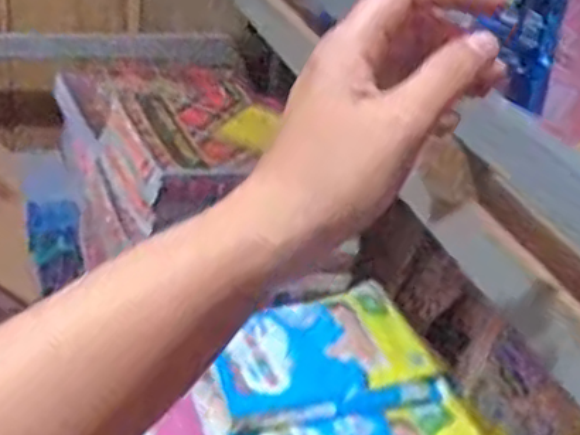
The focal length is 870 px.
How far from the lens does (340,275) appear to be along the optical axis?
92.7cm

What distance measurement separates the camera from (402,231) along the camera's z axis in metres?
0.913

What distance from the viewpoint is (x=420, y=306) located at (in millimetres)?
925

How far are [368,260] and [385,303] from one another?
0.062 m

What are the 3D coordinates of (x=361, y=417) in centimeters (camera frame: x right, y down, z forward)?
(6.4, 17.9, 80.5)

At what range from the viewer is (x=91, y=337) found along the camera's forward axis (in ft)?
0.985

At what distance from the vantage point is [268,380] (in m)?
0.801

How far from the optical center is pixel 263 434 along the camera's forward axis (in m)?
0.782

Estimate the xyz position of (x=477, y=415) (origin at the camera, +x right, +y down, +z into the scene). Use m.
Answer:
(0.166, 0.175, 0.800)

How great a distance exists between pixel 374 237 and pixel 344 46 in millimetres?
586

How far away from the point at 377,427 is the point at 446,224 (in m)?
0.299

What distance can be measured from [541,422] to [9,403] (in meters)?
0.574

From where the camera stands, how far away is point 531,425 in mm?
765

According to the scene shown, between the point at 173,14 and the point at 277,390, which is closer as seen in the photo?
the point at 277,390

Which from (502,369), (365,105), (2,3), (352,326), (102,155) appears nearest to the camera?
(365,105)

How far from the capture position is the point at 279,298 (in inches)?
36.03

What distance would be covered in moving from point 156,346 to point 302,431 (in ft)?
1.665

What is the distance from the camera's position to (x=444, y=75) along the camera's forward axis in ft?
1.090

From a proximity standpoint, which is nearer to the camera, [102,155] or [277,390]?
[277,390]

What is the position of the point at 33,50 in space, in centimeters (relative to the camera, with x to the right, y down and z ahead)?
(-35.0, -22.8, 115.9)

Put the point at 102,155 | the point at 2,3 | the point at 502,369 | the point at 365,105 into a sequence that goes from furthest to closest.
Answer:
the point at 2,3 → the point at 102,155 → the point at 502,369 → the point at 365,105

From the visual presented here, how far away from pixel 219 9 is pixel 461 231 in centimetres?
72.4

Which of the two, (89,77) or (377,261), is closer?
(377,261)
